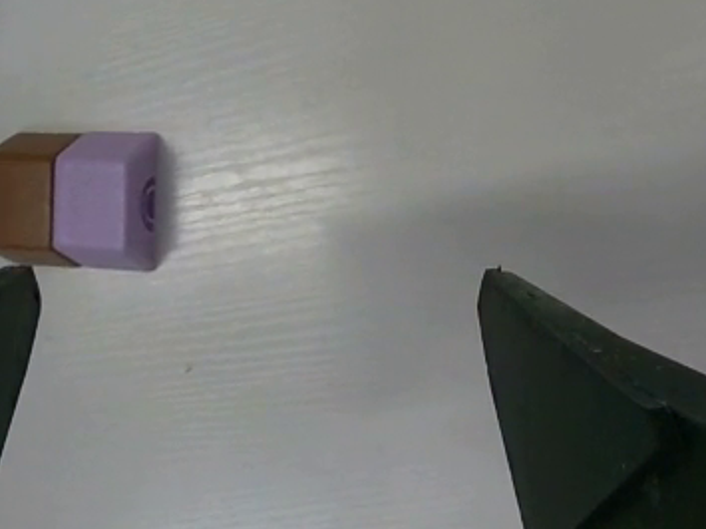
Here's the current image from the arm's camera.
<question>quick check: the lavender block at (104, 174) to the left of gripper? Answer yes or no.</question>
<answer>Yes</answer>
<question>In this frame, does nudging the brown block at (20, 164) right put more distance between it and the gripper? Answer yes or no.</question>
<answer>No</answer>
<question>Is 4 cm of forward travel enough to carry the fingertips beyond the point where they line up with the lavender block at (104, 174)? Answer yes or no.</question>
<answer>No</answer>
